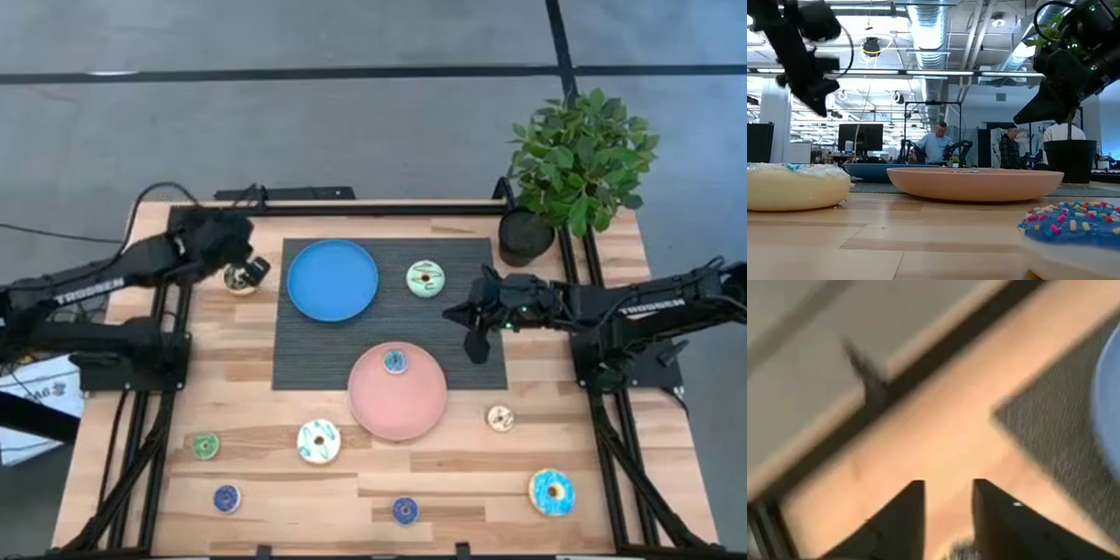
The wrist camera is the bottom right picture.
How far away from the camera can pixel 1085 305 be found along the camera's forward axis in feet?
0.85

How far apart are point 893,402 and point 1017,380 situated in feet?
0.31

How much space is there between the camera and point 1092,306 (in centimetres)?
25.5

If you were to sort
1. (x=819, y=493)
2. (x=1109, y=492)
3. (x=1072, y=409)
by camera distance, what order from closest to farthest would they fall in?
(x=1109, y=492), (x=1072, y=409), (x=819, y=493)

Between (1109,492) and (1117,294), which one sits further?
(1117,294)

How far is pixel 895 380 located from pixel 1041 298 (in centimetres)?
12.9

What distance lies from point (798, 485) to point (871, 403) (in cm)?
8.8

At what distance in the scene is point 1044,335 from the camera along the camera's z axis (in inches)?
10.12

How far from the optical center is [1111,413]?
20.2cm

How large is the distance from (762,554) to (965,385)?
19.8cm

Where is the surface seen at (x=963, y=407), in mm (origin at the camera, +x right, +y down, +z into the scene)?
(22, -9, 253)

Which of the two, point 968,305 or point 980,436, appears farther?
point 968,305

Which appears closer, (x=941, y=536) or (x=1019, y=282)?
(x=941, y=536)

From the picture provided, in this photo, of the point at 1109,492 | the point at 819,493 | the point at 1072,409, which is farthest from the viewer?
the point at 819,493

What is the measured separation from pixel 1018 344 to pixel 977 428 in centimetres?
7.2

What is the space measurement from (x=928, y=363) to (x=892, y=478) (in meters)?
0.10

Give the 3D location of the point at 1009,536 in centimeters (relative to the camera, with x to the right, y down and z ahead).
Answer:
(1.6, 2.5, 7.2)

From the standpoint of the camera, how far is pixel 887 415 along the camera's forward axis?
26.9 cm

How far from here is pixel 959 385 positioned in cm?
26.1

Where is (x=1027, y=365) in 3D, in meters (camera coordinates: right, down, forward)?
(0.067, -0.039, 0.252)

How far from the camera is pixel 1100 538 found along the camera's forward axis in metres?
0.20

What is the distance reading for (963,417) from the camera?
250 millimetres

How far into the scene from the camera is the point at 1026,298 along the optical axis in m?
0.28
